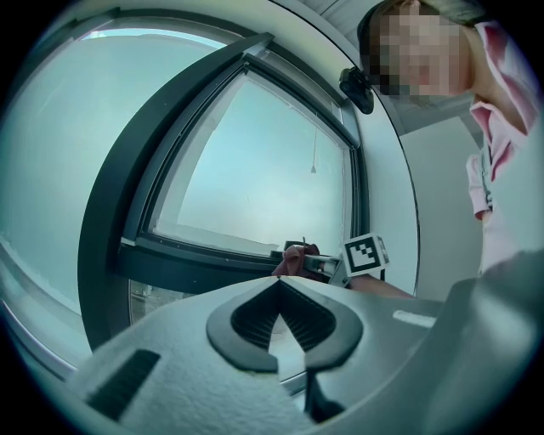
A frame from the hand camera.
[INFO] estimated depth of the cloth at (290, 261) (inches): 10
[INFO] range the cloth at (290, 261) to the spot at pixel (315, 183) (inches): 16
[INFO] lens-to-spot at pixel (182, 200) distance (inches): 12
